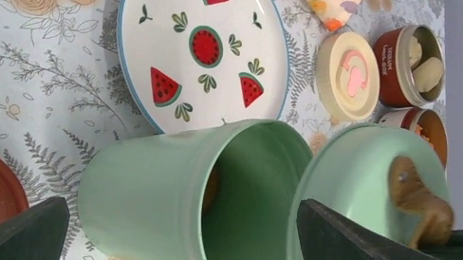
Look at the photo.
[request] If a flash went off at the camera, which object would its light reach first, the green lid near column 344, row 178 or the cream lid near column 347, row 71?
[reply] The green lid.
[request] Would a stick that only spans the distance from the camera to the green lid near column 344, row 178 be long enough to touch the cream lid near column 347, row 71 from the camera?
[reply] No.
